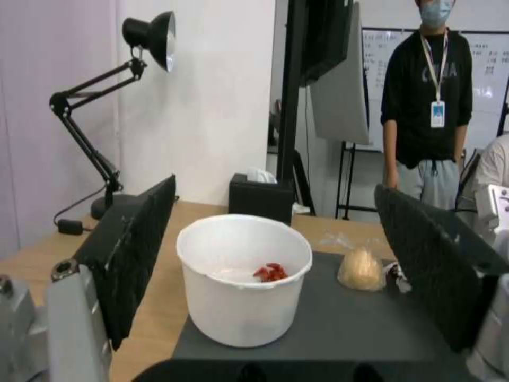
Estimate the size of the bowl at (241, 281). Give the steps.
Actual size ~ 18.4 cm
Opposite edges: (184, 281), (303, 281)
Apparent size = 303 - 184 = 119 px
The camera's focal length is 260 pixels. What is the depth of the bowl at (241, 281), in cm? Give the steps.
Depth = focal length * actual size / apparent size = 260 * 18.4 / 119 = 40.2 cm
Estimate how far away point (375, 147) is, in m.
2.735
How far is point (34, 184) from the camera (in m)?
0.963
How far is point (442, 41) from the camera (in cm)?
149.5
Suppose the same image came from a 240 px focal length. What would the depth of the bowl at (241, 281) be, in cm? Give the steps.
Depth = focal length * actual size / apparent size = 240 * 18.4 / 119 = 37.1 cm
